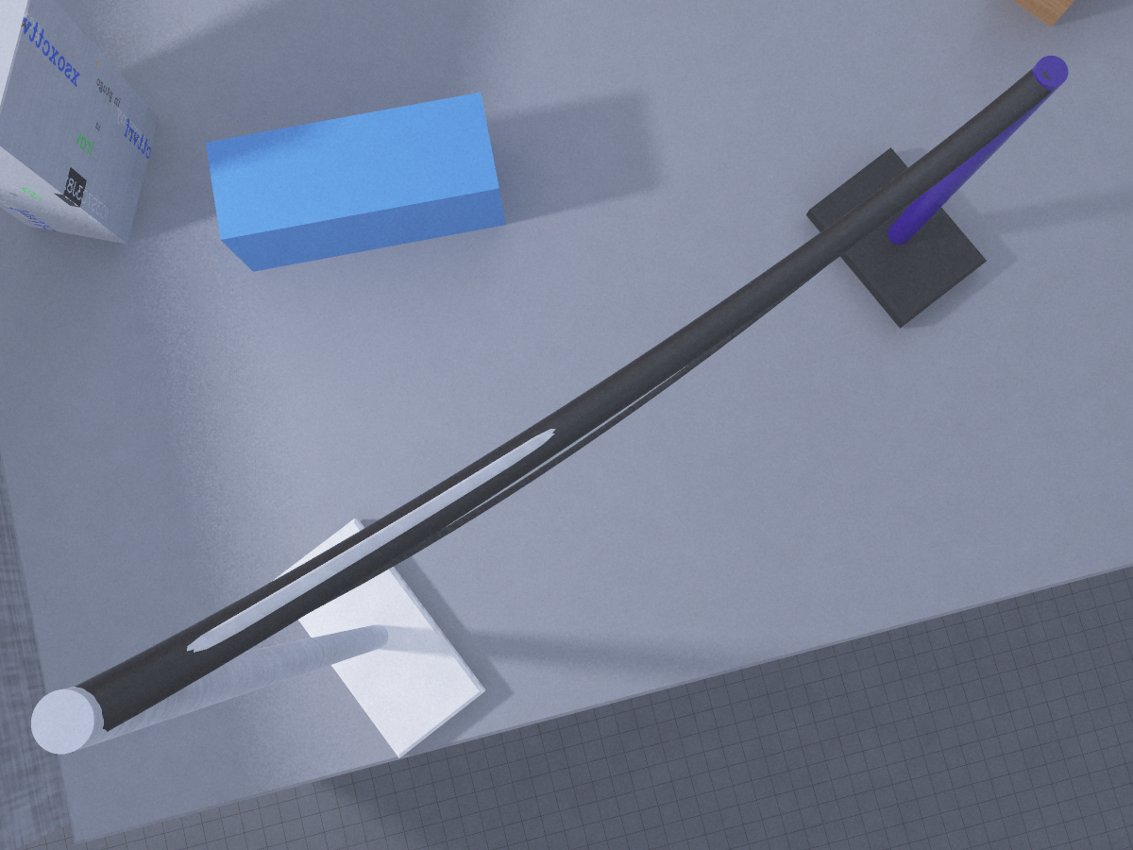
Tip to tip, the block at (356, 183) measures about 16.1 cm.
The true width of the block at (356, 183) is 8.2 cm.
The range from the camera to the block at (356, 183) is 66.5 cm.
